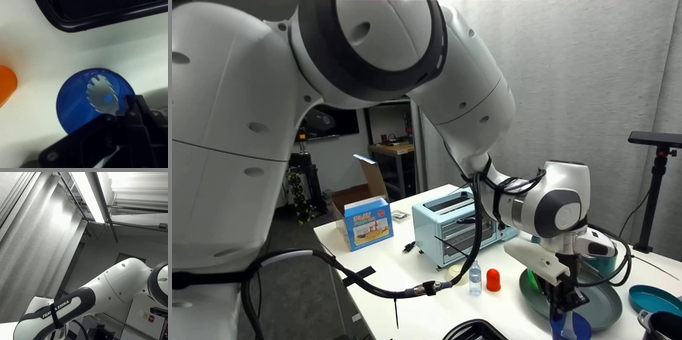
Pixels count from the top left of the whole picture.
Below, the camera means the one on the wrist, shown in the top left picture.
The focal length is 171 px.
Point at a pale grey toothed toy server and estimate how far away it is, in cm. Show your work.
Pixel: (99, 98)
Endpoints: (89, 103), (114, 90)
Span in the image = √((114 - 89)² + (103 - 90)²) = 28 px
Actual span ≈ 3.2 cm
Depth = focal length · actual span / span in the image = 171 · 3.2 / 28 = 19.5 cm
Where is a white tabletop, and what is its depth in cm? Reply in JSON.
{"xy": [35, 100], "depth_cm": 27.3}
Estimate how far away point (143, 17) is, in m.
0.23
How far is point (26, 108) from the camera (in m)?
0.28
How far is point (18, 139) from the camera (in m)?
0.29
